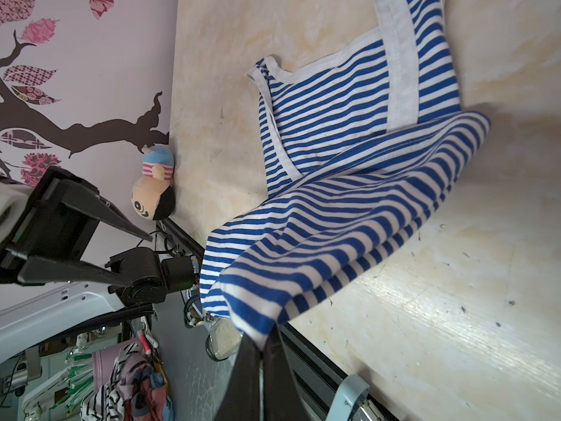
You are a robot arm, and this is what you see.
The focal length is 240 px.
How far back from the lens is the surface at (218, 386) (centimetres)? Tell me briefly.
Looks like 43.0 cm.

Please identify which of the surface at (29, 282) and the surface at (116, 91) is nearest the camera. Tell me briefly.
Closer: the surface at (29, 282)

From the camera's viewpoint, is the surface at (218, 199) closer in than the surface at (451, 206)?
nope

So how far away from us is the surface at (39, 307) in this picture (centimetres)? Tell me briefly.
Estimated at 33.4 cm.

Tell me the distance from the camera to the surface at (461, 61). Measure in centimetres. Tell me briefly.
Roughly 17.2 cm from the viewpoint.

distance from the surface at (218, 386) to the surface at (451, 206) (centimetres)? Tell me briefly.
Roughly 45.6 cm in a straight line.

